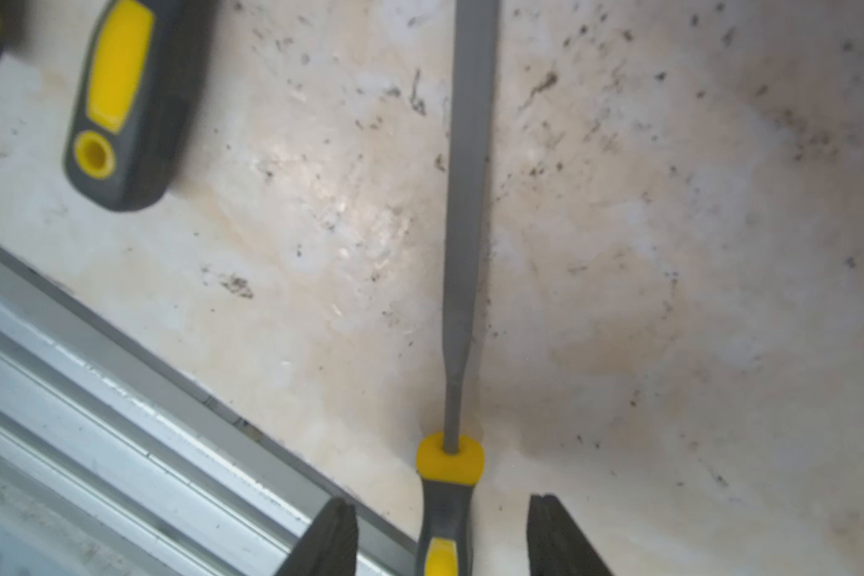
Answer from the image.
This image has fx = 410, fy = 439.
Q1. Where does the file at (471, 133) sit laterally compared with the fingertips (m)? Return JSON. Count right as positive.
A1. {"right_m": 0.004}

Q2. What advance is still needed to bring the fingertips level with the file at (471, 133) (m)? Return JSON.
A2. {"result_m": 0.018}

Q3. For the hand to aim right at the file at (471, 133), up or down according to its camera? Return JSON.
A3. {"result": "up"}

